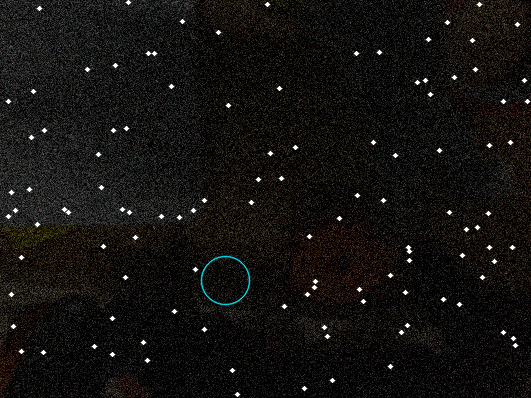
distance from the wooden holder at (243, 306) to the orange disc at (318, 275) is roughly 3.1 cm
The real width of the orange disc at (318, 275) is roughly 3.6 cm.
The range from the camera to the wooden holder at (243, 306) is 15.4 cm.
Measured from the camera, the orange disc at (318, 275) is 14.7 cm away.
